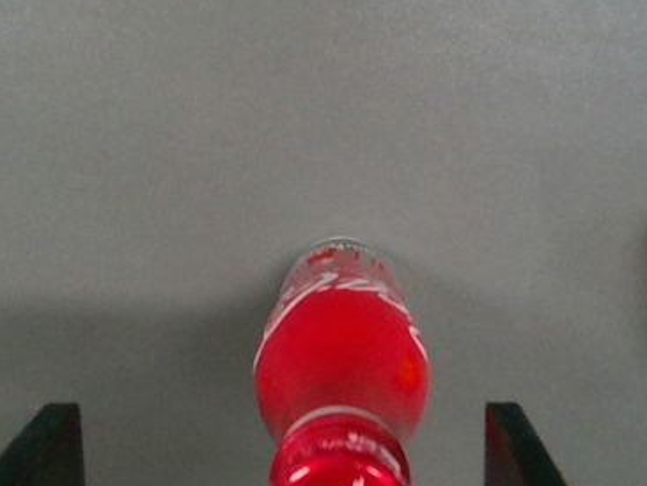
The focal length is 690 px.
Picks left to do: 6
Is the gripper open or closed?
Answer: Open
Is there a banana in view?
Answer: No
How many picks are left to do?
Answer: 6 picks
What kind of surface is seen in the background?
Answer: It is a plain, smooth grey surface.
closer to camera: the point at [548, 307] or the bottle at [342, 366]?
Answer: Going with the bottle at [342, 366].
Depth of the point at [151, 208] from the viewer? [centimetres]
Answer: I'd say 30 cm.
